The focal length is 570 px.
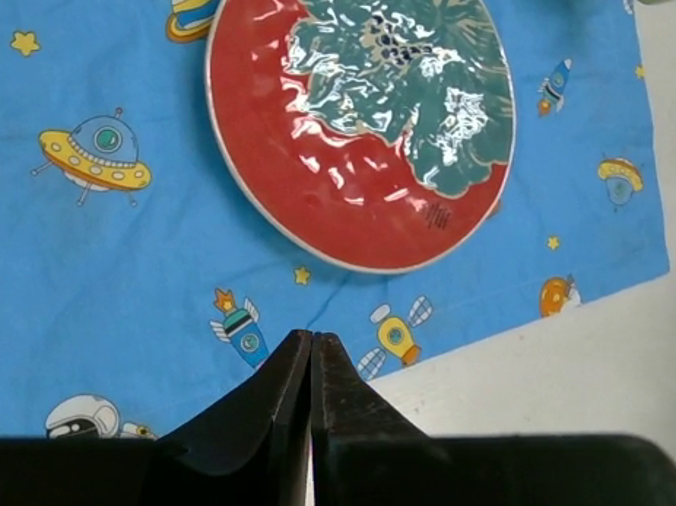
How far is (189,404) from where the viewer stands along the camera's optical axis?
31.9 centimetres

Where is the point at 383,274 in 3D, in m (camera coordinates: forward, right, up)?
(0.378, 0.030, -0.015)

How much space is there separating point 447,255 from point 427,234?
0.126ft

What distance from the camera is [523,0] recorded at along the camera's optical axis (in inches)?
17.32

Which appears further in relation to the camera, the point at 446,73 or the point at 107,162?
the point at 446,73

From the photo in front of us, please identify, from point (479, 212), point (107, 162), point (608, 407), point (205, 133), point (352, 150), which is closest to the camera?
point (107, 162)

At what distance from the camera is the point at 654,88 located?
50.6cm

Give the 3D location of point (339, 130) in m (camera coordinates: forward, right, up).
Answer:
(0.358, 0.001, 0.076)

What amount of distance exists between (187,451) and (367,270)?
277 millimetres

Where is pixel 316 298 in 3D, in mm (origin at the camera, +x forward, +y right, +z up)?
(356, -14, -28)

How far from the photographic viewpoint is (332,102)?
1.169ft

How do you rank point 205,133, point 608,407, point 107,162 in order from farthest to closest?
point 608,407 > point 205,133 > point 107,162

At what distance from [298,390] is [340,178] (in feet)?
0.850

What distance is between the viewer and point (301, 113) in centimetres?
34.6

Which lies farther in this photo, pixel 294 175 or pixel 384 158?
pixel 384 158

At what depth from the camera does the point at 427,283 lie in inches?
15.49

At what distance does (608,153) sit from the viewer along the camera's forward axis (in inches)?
18.77

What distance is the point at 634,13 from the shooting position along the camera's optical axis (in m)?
0.497

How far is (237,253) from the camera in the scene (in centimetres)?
33.4

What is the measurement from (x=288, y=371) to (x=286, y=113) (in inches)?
10.03

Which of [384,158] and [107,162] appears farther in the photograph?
[384,158]

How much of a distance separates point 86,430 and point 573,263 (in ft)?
1.209

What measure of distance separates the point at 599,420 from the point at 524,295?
0.135 metres
